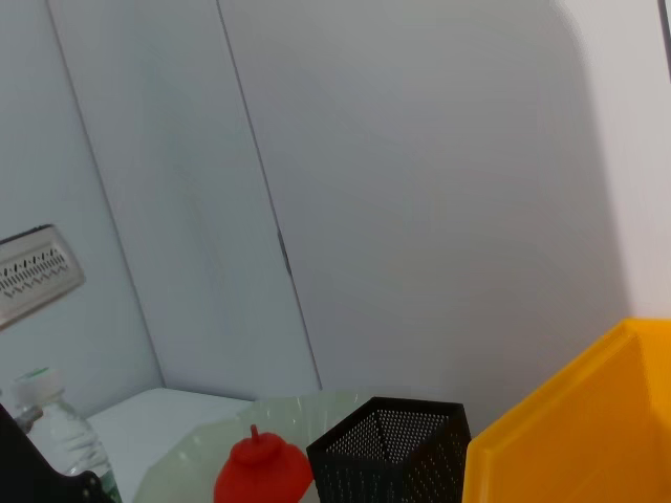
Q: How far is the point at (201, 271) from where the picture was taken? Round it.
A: 83 cm
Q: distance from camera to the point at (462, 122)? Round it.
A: 49 cm
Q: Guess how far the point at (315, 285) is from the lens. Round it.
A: 67 cm
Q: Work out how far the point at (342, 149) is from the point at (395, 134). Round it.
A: 7 cm
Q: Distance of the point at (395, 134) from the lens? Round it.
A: 53 cm
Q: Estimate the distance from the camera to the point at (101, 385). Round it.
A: 95 cm
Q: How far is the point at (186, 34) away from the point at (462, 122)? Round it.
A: 37 cm
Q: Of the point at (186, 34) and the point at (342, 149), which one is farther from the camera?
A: The point at (186, 34)
